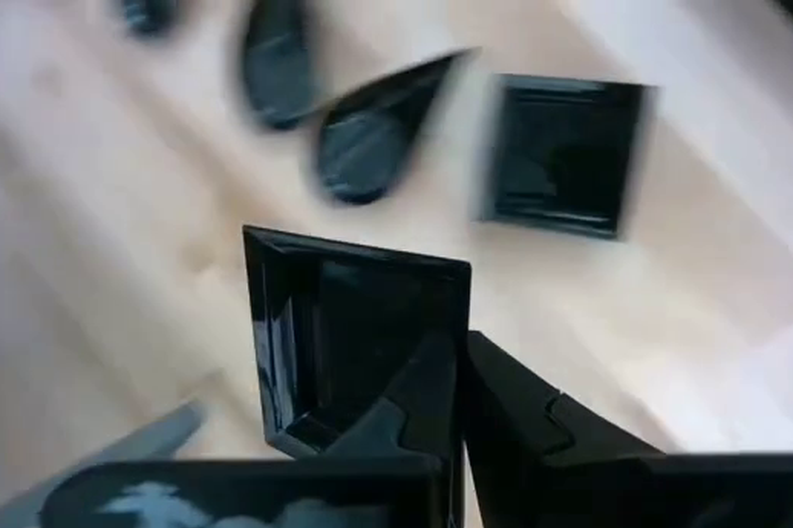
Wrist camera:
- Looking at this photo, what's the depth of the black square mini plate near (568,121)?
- 20.6 cm
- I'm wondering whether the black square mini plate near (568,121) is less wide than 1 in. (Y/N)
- N
